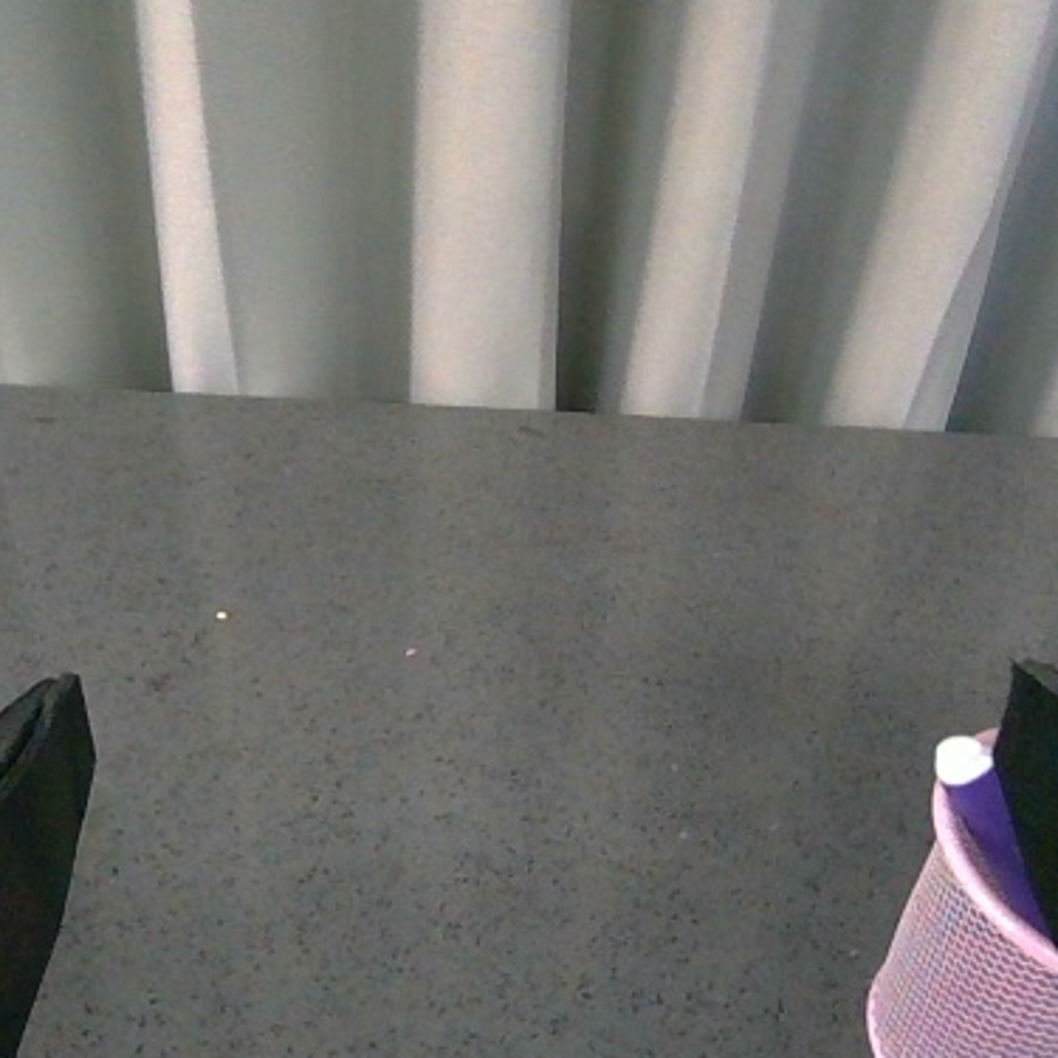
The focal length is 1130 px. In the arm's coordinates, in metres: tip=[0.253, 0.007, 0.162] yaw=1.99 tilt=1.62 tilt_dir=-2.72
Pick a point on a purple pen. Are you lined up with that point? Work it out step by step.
Purple pen: at (963, 757)
Going straight down, the gripper lands: below the image
Offset right in the image ≈ 0.134 m
Offset up in the image ≈ 0.142 m
Image right, in the arm's axes = (cos(yaw), sin(yaw)) = (cos(1.99), sin(1.99)) = (-0.407, 0.913)
Image up, in the arm's axes = (-sin(yaw), cos(yaw)) = (-0.913, -0.407)
Move = offset right × image right + offset up × image up = 0.134 × (-0.407, 0.913) + 0.142 × (-0.913, -0.407) = (-0.184, 0.065) m
Goal = tip + move = (0.253, 0.007) + (-0.184, 0.065) = (0.069, 0.072) m
Length of the move = √((-0.184)² + 0.065²) = 0.195 m
Lined up (within 0.02 m)? 0.195 ≥ 0.02, so no
